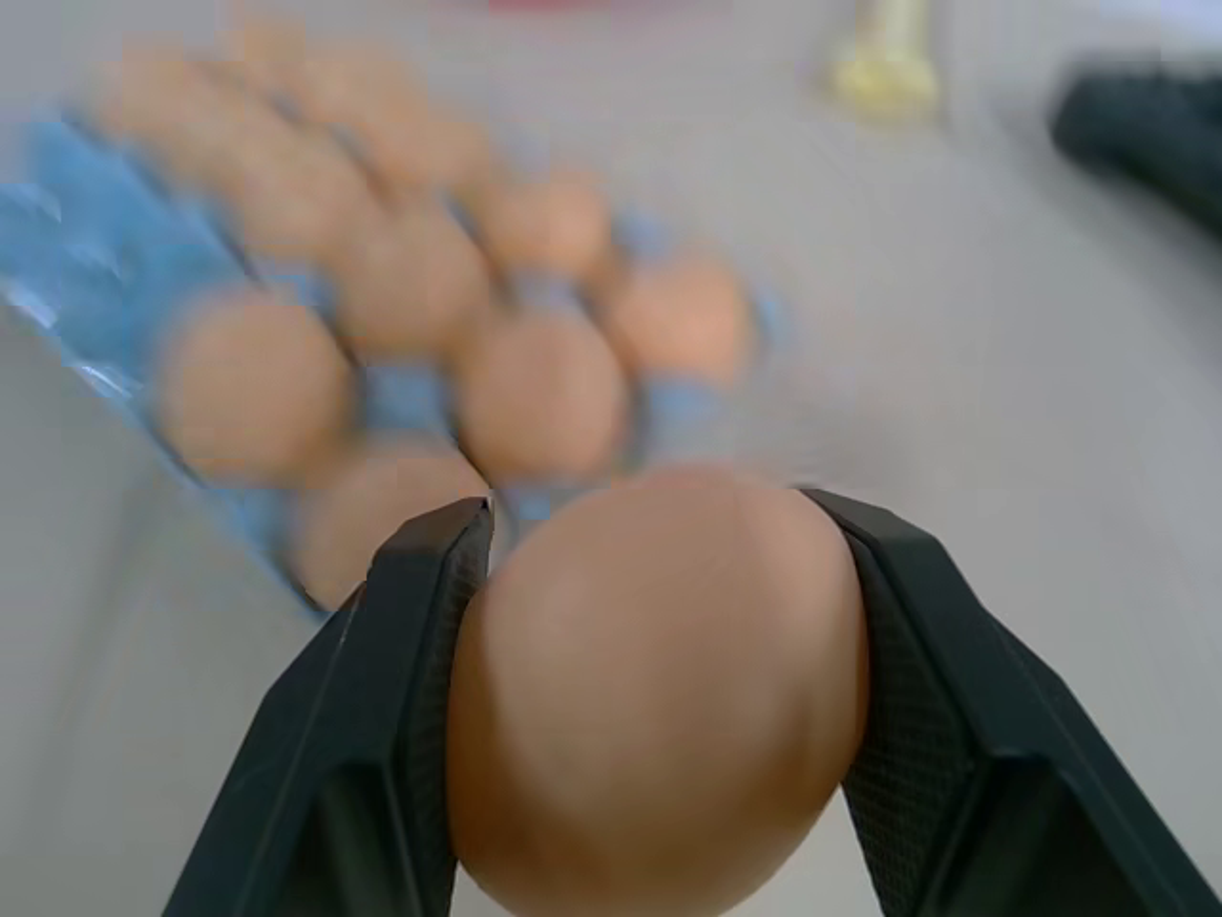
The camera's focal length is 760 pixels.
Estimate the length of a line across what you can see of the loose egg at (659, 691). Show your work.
Physical size: about 4.0 cm
Endpoints: (453, 691), (865, 691)
Size in pixels = 865 - 453 = 412 px
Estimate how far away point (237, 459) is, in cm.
16.6
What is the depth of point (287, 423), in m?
0.17
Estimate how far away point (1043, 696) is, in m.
0.06
